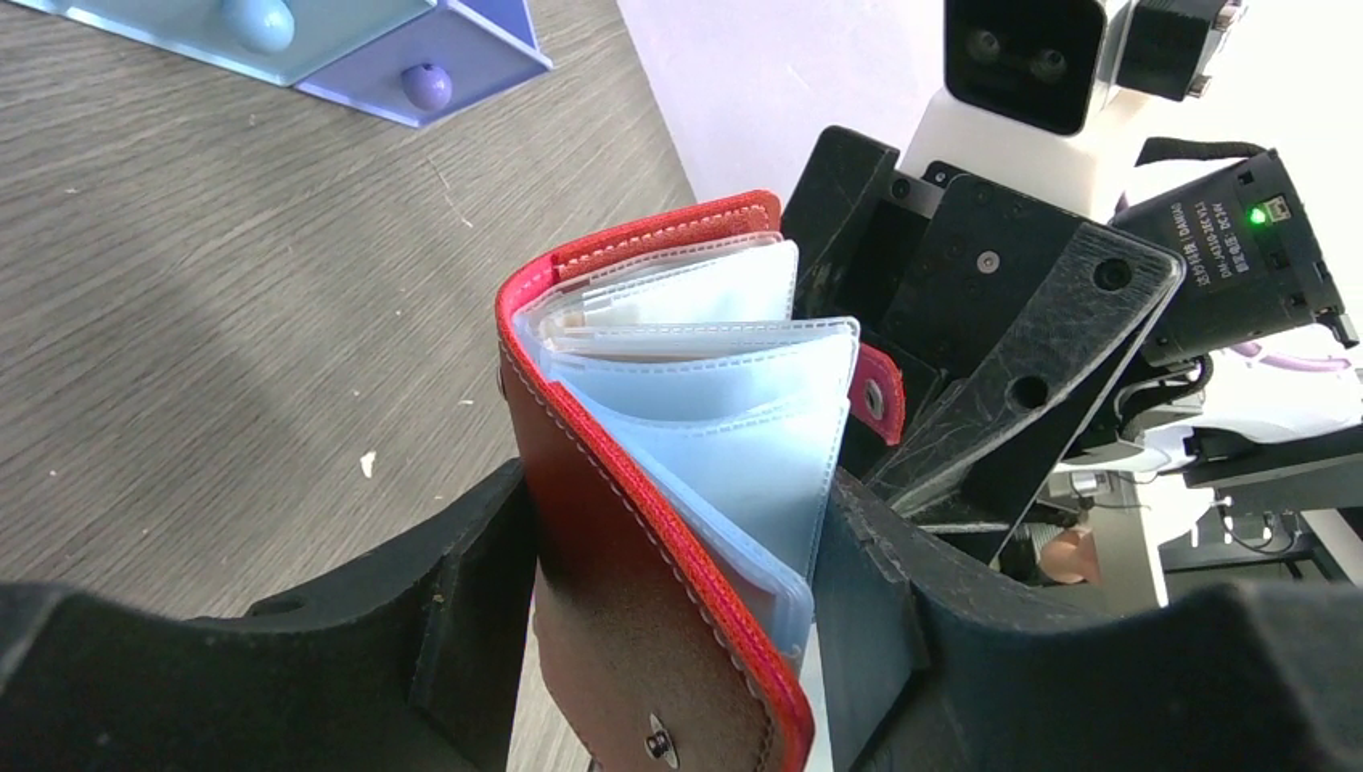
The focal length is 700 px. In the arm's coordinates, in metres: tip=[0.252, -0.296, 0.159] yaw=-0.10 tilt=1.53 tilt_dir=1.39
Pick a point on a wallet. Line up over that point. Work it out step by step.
Wallet: at (683, 394)
Spot straight below the gripper: (231, 580)
Offset right in the picture ≈ -0.034 m, ignoring height (the point only appears right of the landing spot because of the viewpoint)
Offset up in the picture ≈ -0.007 m, ignoring height (the point only appears above the landing spot because of the viewpoint)
Picture right, in the arm's axes = (cos(yaw), sin(yaw)) = (cos(-0.10), sin(-0.10)) = (0.995, -0.100)
Picture up, in the arm's axes = (-sin(yaw), cos(yaw)) = (0.100, 0.995)
Move = offset right · picture right + offset up · picture up = -0.034 · (0.995, -0.100) + (-0.007) · (0.100, 0.995) = (-0.035, -0.004) m
New position = tip + move = (0.252, -0.296) + (-0.035, -0.004) = (0.217, -0.300) m
Length of the move = √((-0.035)² + (-0.004)²) = 0.035 m
Lined up already (within 0.02 m)? 0.035 ≥ 0.02, so no
